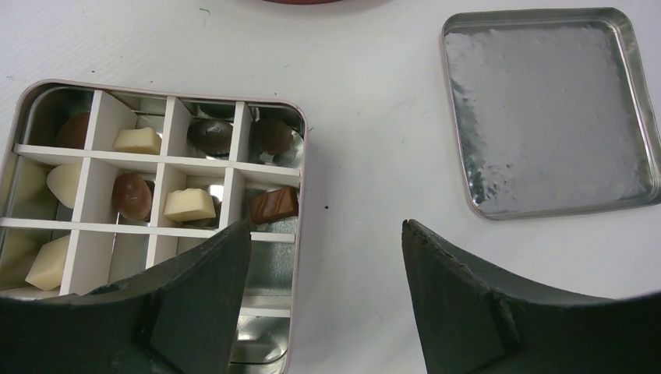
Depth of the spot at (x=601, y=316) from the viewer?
44 mm
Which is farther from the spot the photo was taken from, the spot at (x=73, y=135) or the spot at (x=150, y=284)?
the spot at (x=73, y=135)
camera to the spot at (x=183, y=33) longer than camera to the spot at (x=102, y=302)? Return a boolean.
true
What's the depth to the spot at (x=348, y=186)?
274 mm
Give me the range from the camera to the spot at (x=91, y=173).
212 mm
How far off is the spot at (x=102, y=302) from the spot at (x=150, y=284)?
20 mm
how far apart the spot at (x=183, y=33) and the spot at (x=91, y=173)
143 mm
